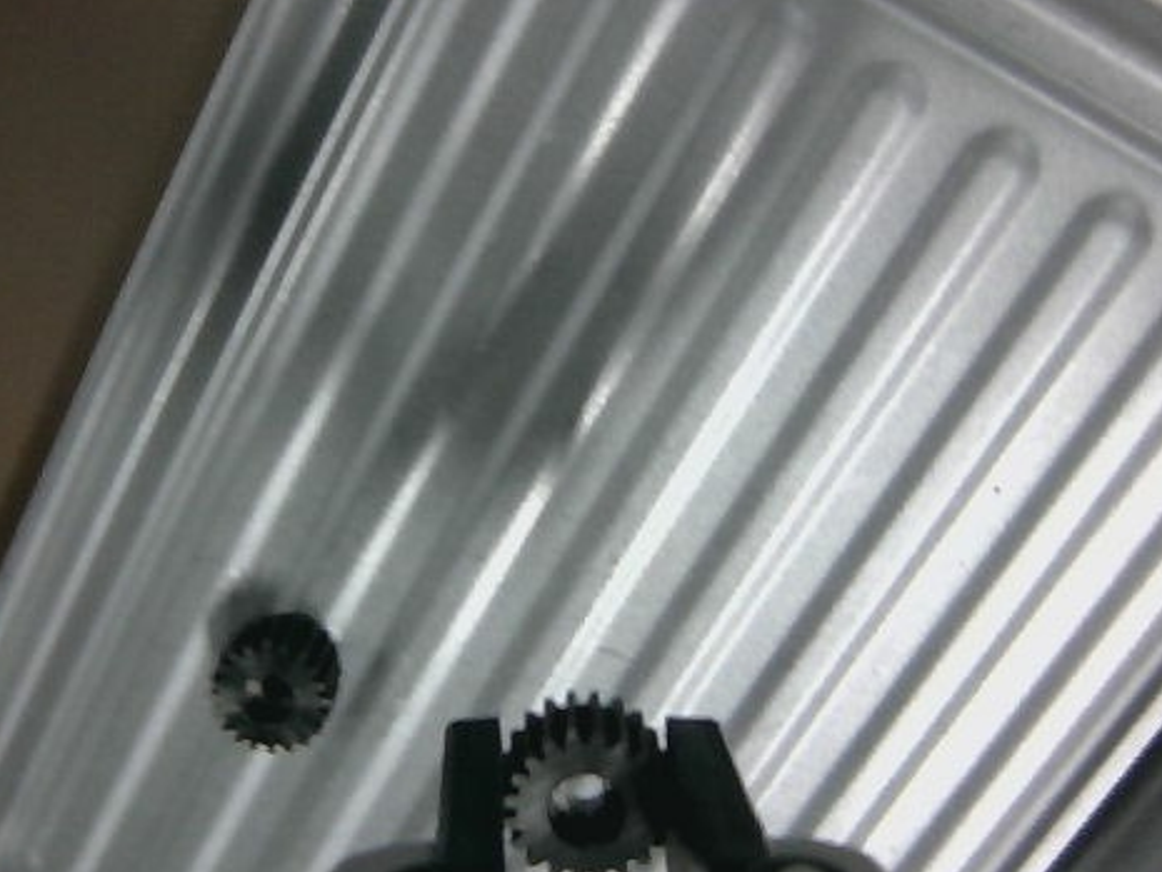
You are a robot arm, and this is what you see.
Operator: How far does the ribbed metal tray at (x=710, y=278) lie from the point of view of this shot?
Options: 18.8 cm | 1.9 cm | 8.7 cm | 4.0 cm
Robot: 18.8 cm
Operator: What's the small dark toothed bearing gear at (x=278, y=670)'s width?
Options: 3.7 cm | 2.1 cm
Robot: 2.1 cm
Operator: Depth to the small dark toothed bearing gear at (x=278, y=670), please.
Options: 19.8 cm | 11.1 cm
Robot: 19.8 cm
